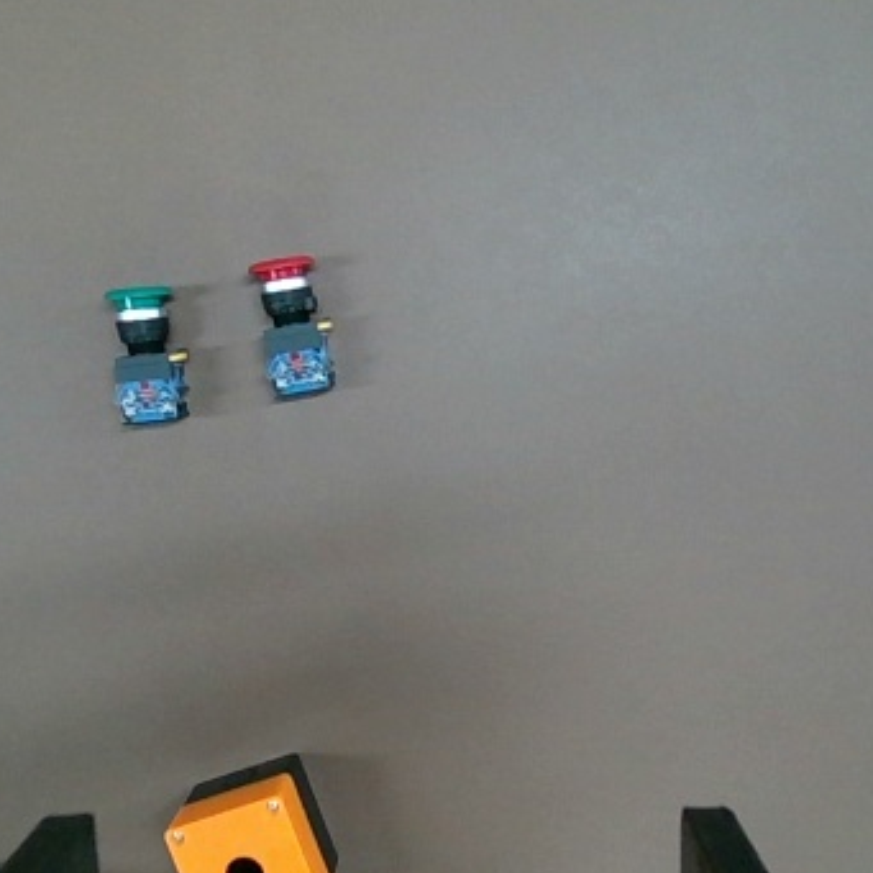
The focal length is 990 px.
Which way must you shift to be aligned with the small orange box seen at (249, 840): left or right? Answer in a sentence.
For the small orange box, it's left.
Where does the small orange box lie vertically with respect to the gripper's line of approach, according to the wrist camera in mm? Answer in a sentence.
The small orange box is 197 millimetres down.
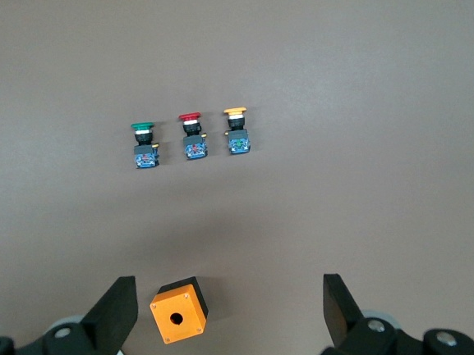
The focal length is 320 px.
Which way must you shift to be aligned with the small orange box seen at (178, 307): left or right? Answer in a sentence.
For the small orange box, it's left.
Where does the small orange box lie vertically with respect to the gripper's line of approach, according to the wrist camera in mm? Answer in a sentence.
The small orange box is 225 millimetres down.
